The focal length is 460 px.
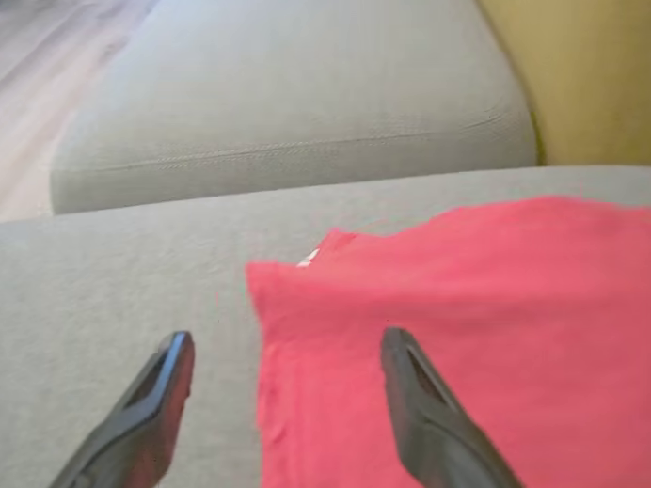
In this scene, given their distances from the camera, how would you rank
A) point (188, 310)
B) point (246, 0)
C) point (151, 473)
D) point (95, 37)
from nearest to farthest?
point (151, 473) < point (188, 310) < point (246, 0) < point (95, 37)

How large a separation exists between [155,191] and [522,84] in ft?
1.351

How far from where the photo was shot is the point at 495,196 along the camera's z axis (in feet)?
1.094

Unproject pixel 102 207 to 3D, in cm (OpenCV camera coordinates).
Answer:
(-24.7, -4.1, 49.8)

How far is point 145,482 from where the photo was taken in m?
0.071

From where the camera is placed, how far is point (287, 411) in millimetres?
181

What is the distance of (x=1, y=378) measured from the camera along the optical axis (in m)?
0.232

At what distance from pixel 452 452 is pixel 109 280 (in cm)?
27.1

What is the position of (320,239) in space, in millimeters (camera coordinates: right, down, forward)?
(-4, -3, 305)

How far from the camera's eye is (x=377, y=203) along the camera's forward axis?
33.9cm

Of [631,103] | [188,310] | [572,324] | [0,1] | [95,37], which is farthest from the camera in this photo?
[0,1]

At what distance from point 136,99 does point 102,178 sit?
113 mm

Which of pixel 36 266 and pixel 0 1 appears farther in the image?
pixel 0 1

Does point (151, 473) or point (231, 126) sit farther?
point (231, 126)

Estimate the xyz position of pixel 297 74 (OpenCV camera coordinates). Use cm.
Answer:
(-3.2, -18.1, 52.5)

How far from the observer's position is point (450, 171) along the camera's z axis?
47.2cm

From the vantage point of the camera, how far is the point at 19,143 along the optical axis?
4.366ft

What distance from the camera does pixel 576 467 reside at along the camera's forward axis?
149 millimetres

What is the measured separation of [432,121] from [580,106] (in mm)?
129

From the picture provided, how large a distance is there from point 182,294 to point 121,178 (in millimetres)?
275

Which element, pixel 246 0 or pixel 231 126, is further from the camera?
pixel 246 0

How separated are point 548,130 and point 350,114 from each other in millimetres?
198

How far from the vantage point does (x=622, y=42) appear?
0.401m
